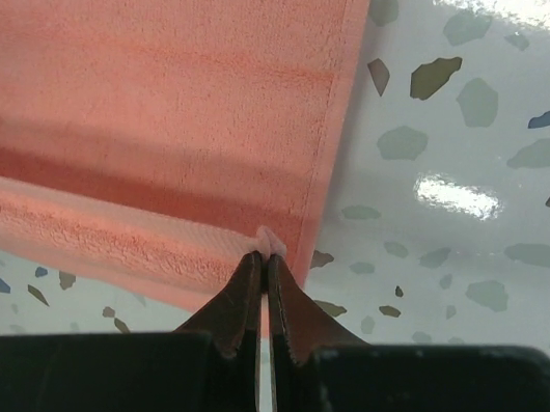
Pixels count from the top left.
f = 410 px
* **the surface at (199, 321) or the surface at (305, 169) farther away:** the surface at (305, 169)
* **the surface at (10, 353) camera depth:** 1.3 inches
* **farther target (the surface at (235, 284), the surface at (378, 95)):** the surface at (378, 95)
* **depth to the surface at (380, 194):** 7.0 inches
